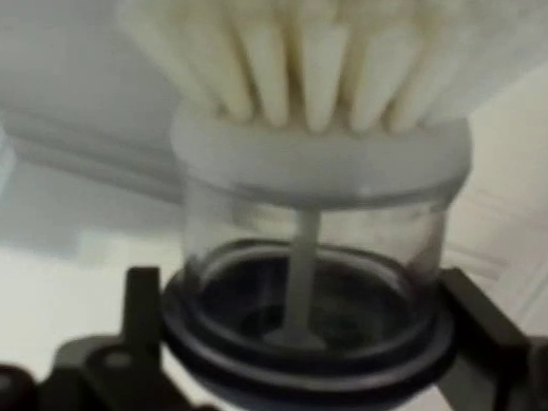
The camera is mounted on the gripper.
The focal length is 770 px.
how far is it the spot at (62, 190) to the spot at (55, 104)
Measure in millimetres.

20 mm

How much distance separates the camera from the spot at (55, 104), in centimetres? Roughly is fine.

16 cm

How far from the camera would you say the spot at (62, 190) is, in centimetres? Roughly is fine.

16 cm

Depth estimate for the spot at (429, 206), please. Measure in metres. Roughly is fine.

0.14 m

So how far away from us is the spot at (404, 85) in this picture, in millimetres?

138 mm

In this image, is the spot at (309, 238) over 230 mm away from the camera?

no

